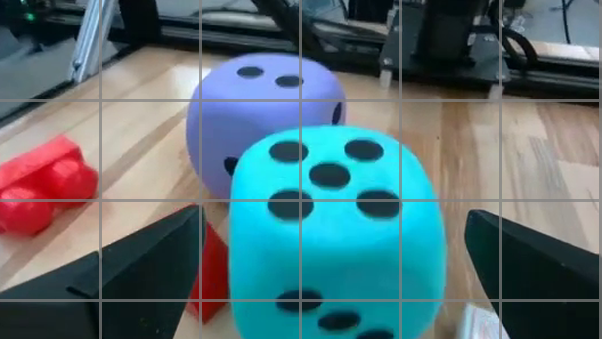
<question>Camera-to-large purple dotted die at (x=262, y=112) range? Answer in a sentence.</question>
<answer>In this image, the depth of the large purple dotted die at (x=262, y=112) is roughly 20.1 cm.</answer>
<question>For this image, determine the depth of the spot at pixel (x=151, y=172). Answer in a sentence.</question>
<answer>The depth of the spot at pixel (x=151, y=172) is 27.5 cm.</answer>
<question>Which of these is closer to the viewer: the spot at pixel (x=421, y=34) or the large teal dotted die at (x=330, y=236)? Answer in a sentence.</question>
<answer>Weighing the spot at pixel (x=421, y=34) against the large teal dotted die at (x=330, y=236) for camera distance, the nearer is the large teal dotted die at (x=330, y=236).</answer>
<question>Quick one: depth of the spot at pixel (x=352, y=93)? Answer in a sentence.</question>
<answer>Along the camera's viewing axis, the spot at pixel (x=352, y=93) is 37.5 cm out.</answer>
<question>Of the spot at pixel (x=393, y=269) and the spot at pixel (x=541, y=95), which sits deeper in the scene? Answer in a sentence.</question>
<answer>Between the spot at pixel (x=393, y=269) and the spot at pixel (x=541, y=95), the more distant from the lens is the spot at pixel (x=541, y=95).</answer>
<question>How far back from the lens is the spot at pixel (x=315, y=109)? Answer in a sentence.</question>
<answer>The spot at pixel (x=315, y=109) has a depth from the camera of 21.1 cm.</answer>
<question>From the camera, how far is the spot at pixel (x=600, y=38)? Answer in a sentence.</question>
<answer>In camera coordinates, the spot at pixel (x=600, y=38) has a depth of 307.3 cm.</answer>
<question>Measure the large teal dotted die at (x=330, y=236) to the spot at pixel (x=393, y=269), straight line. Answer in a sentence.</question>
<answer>The direct distance between the large teal dotted die at (x=330, y=236) and the spot at pixel (x=393, y=269) works out to 2.6 cm.</answer>
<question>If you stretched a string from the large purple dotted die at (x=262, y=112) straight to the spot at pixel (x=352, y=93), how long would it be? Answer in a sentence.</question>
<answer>Between the large purple dotted die at (x=262, y=112) and the spot at pixel (x=352, y=93), the distance is 19.5 cm.</answer>
